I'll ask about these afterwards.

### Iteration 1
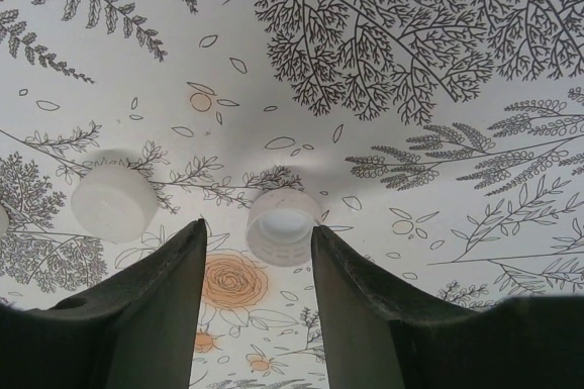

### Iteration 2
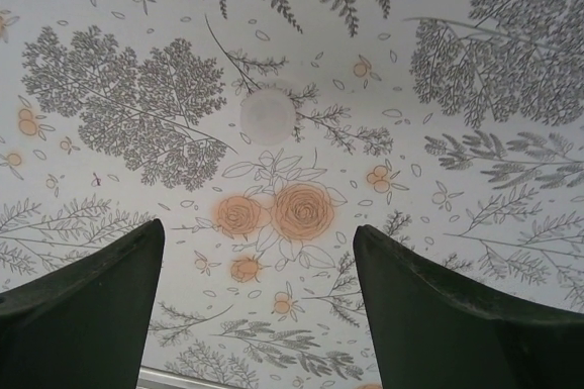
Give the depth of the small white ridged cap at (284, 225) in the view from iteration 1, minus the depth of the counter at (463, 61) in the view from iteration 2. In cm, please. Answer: -6.2 centimetres
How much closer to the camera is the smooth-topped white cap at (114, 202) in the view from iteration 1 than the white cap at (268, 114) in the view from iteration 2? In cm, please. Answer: 8.1 centimetres
